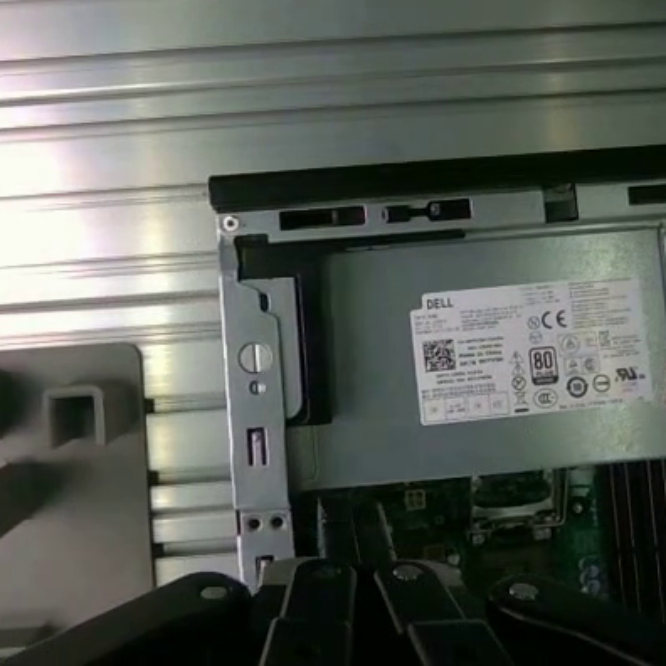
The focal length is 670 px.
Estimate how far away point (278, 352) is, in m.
0.20
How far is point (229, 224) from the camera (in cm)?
20.8
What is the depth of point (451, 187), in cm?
21.0
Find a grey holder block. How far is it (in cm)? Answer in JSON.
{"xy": [93, 414], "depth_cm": 35.8}
